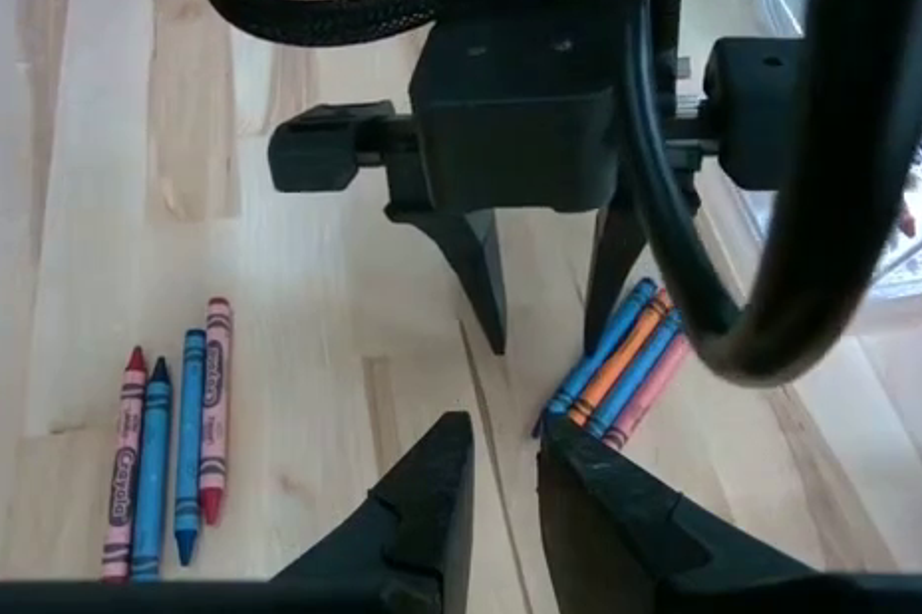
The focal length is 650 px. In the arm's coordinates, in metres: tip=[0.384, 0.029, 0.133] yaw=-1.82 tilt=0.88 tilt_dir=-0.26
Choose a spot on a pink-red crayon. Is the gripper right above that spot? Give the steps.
Pink-red crayon: at (213, 446)
Going straight down, the gripper lands at: (476, 589)
Offset right in the image ≈ -0.098 m
Offset up in the image ≈ 0.048 m
Image right, in the arm's axes = (cos(yaw), sin(yaw)) = (cos(-1.82), sin(-1.82)) = (-0.247, -0.969)
Image up, in the arm's axes = (-sin(yaw), cos(yaw)) = (0.969, -0.247)
Move = offset right × image right + offset up × image up = -0.098 × (-0.247, -0.969) + 0.048 × (0.969, -0.247) = (0.071, 0.083) m
Goal = tip + move = (0.384, 0.029) + (0.071, 0.083) = (0.455, 0.112) m
Length of the move = √(0.071² + 0.083²) = 0.109 m
Lined up (within 0.02 m)? 0.109 ≥ 0.02, so no
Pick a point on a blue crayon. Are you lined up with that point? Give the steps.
Blue crayon: at (195, 340)
Going straight down, the gripper lands at: (476, 589)
Offset right in the image ≈ -0.112 m
Offset up in the image ≈ 0.092 m
Image right, in the arm's axes = (cos(yaw), sin(yaw)) = (cos(-1.82), sin(-1.82)) = (-0.247, -0.969)
Image up, in the arm's axes = (-sin(yaw), cos(yaw)) = (0.969, -0.247)
Move = offset right × image right + offset up × image up = -0.112 × (-0.247, -0.969) + 0.092 × (0.969, -0.247) = (0.117, 0.086) m
Goal = tip + move = (0.384, 0.029) + (0.117, 0.086) = (0.501, 0.115) m
Length of the move = √(0.117² + 0.086²) = 0.145 m
Lined up (within 0.02 m)? 0.145 ≥ 0.02, so no
